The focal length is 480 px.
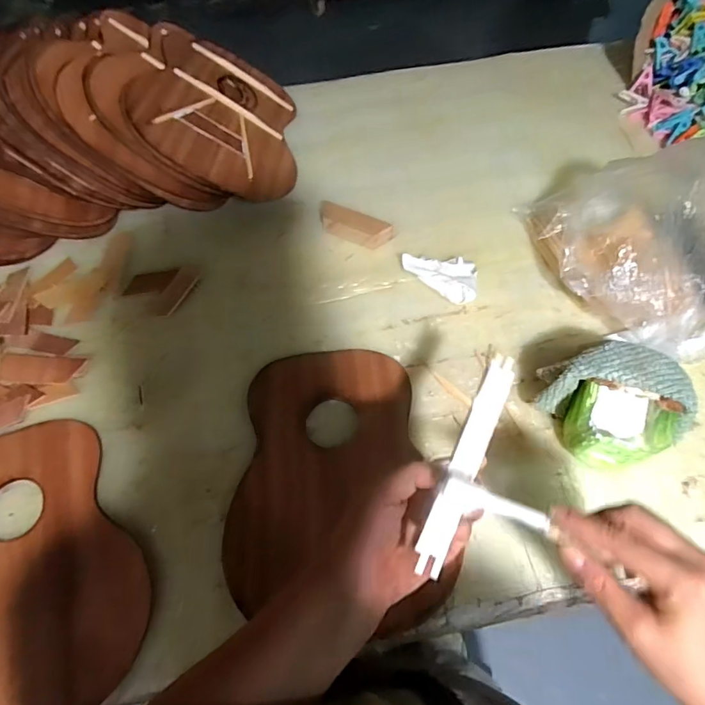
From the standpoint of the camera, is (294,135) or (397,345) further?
(294,135)

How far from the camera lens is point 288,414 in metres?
0.565

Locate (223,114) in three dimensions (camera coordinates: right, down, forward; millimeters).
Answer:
(-191, -353, 714)

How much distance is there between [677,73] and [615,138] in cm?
14.2

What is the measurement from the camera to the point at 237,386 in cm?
57.9

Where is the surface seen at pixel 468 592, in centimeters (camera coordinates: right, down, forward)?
(11.6, 23.9, 48.1)

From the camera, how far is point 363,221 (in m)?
0.672

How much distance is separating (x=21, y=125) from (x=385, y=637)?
69.9 centimetres

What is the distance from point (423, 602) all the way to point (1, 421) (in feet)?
1.715

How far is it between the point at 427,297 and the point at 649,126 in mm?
514

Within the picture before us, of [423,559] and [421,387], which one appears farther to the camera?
[421,387]

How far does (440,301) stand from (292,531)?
340 mm

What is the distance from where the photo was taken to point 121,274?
0.667 metres

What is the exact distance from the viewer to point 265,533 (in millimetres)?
507

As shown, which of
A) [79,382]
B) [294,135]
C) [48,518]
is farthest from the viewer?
[294,135]

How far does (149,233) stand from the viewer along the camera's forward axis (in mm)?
703

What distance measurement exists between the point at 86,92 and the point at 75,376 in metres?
0.355

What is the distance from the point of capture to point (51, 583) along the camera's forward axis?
487 mm

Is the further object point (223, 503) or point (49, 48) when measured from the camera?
point (49, 48)

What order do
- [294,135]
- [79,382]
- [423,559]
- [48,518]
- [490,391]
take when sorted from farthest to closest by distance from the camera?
[294,135] > [79,382] > [48,518] > [490,391] > [423,559]

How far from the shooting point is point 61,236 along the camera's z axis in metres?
0.650

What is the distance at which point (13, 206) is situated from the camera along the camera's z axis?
60.7 centimetres

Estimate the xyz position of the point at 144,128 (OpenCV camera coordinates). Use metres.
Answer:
(-0.268, -0.288, 0.622)
